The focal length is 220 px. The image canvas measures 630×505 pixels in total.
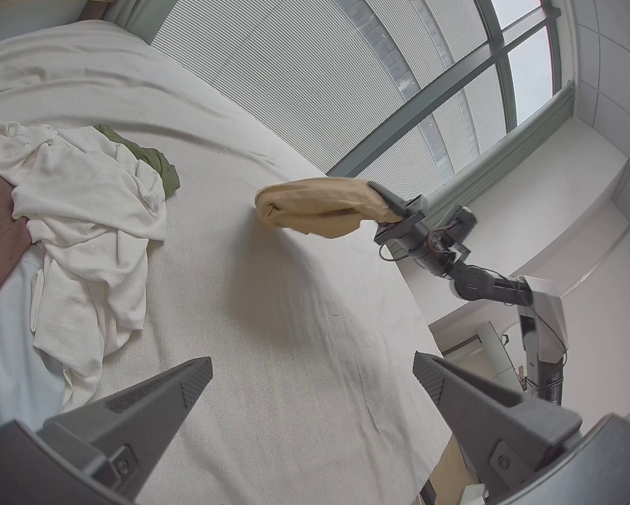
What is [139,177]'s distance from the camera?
218mm

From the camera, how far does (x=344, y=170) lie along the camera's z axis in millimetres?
1425

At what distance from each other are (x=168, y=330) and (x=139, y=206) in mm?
143

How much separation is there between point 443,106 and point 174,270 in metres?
1.689

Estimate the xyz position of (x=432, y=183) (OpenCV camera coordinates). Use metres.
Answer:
(0.980, -0.572, 1.626)

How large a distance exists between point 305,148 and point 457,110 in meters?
1.109

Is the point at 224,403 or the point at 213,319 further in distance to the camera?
the point at 213,319

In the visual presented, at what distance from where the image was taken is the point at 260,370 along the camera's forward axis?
0.843ft

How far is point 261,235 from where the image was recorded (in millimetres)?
425

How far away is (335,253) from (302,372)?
40.4 centimetres

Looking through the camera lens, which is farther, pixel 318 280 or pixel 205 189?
pixel 318 280

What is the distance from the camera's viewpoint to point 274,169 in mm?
682

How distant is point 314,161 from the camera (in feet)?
4.526

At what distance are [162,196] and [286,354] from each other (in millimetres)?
287

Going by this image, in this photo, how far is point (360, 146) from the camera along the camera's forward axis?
136.8cm

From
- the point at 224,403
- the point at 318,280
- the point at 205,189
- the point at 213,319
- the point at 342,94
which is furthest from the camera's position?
the point at 342,94

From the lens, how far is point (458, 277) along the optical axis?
0.325 m

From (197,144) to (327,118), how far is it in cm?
100.5

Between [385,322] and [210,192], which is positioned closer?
[210,192]

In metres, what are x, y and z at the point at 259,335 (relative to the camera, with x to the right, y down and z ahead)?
(-0.078, 0.117, 0.290)

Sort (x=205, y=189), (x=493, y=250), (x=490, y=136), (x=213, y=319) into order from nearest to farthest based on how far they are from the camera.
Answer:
(x=213, y=319) < (x=205, y=189) < (x=490, y=136) < (x=493, y=250)

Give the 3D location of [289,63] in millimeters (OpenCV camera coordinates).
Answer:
(-121, -960, 877)

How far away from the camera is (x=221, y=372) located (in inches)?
8.53
